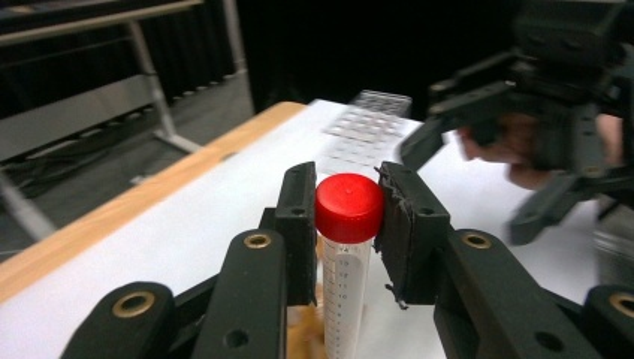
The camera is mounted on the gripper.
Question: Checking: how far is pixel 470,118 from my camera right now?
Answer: From the lens, pixel 470,118 is about 216 mm away.

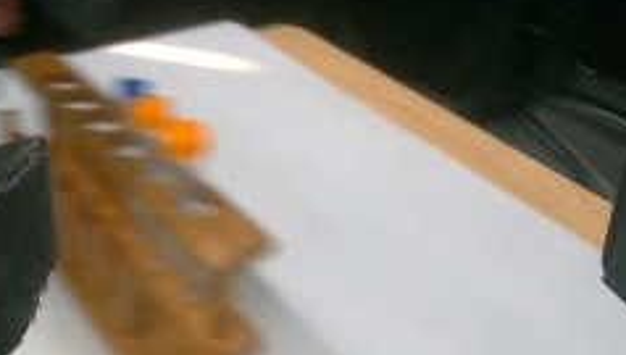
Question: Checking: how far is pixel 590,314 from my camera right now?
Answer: From the lens, pixel 590,314 is about 385 mm away.

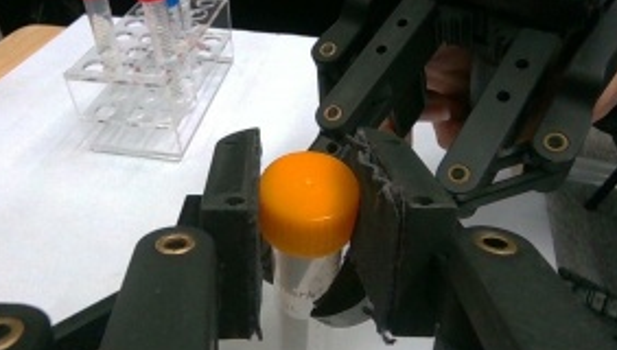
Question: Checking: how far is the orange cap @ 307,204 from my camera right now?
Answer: From the lens, the orange cap @ 307,204 is about 84 mm away.

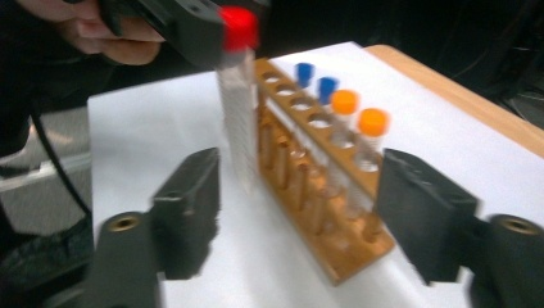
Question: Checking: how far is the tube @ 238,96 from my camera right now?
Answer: From the lens, the tube @ 238,96 is about 134 mm away.

